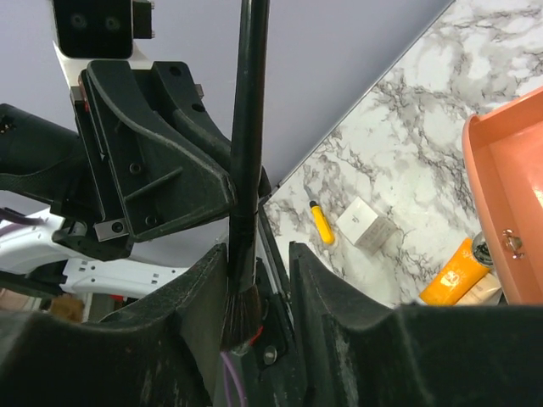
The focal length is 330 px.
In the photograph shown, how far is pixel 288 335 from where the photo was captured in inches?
21.45

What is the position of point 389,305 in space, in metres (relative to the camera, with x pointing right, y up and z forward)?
(0.152, -0.132, 0.436)

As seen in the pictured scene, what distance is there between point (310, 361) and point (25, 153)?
0.797 ft

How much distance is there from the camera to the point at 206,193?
137 millimetres

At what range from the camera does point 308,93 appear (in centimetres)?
68.0

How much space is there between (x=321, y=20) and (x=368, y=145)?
0.800 ft

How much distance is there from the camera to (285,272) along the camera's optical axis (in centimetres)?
61.5

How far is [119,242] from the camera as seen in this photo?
0.981 ft

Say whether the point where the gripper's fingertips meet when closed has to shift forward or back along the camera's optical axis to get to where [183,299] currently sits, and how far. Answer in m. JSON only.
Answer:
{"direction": "back", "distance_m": 0.065}

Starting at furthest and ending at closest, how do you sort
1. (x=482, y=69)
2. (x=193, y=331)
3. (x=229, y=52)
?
(x=229, y=52) > (x=482, y=69) > (x=193, y=331)

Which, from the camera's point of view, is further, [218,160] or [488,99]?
[488,99]

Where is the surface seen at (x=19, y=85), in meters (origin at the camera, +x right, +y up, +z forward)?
(-0.414, 0.197, 0.535)

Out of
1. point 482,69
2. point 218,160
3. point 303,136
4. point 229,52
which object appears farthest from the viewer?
point 303,136

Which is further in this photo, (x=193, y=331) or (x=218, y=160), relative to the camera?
(x=218, y=160)

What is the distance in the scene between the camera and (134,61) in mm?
209

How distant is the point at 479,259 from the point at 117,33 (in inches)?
10.07

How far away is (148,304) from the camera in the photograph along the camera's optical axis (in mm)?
81

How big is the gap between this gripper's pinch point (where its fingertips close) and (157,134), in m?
0.071

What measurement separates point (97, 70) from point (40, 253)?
29.6cm

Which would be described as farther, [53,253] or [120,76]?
[53,253]

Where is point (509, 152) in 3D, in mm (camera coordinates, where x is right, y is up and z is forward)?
(165, 38, 231)

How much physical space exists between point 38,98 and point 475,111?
68.6 cm

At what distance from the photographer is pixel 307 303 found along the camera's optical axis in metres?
0.083

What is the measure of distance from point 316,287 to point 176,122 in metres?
0.129

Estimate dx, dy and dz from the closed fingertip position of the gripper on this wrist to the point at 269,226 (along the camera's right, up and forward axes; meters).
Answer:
(-0.004, -0.025, 0.562)

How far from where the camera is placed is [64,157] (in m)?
0.236

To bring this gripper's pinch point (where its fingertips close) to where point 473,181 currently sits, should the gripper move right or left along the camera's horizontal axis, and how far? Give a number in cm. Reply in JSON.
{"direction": "right", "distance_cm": 10.7}
